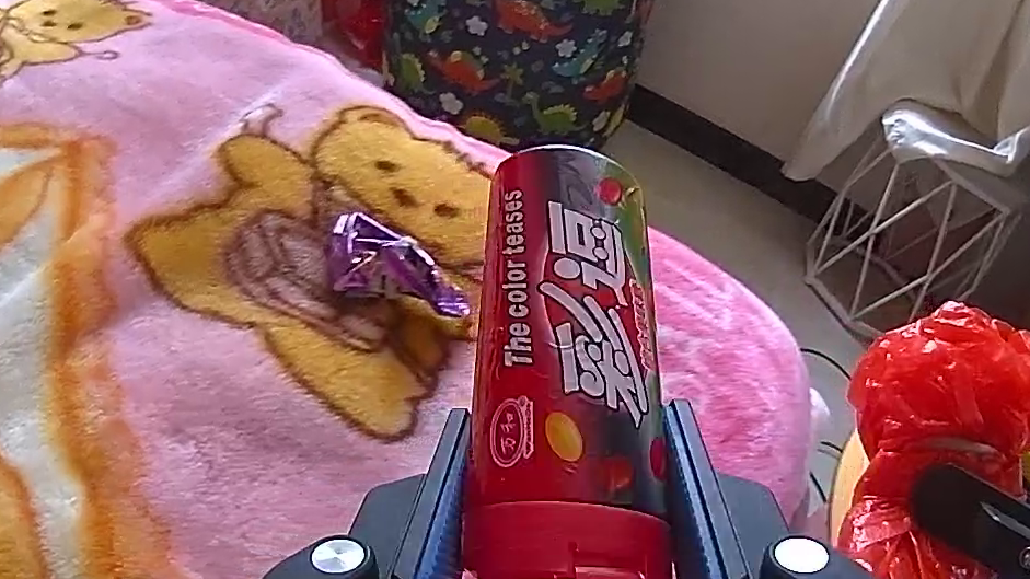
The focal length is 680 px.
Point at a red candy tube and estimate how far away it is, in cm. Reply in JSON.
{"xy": [568, 385], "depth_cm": 10.2}
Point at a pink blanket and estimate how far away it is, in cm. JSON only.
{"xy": [15, 188], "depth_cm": 27.8}
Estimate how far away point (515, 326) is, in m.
0.11
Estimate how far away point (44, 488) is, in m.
0.18
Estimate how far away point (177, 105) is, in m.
0.37
